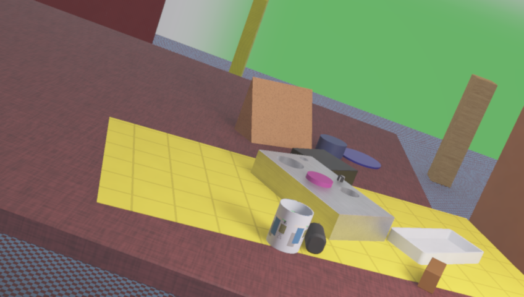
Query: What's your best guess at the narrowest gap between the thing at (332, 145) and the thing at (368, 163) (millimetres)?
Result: 4 mm.
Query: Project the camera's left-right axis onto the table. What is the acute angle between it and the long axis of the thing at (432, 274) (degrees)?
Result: 66°.
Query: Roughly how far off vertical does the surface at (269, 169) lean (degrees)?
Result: 0°.
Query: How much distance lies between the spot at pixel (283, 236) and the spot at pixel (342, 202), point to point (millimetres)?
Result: 164 mm.
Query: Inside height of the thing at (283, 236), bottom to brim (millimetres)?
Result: 51 mm.
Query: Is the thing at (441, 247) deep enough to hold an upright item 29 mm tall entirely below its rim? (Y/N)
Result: N.
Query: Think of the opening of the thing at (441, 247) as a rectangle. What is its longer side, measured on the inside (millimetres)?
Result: 147 mm.
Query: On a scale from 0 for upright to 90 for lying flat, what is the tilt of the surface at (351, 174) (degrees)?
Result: 1°.
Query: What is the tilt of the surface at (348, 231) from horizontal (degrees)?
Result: 90°.
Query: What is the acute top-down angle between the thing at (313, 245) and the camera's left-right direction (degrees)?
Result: 90°.
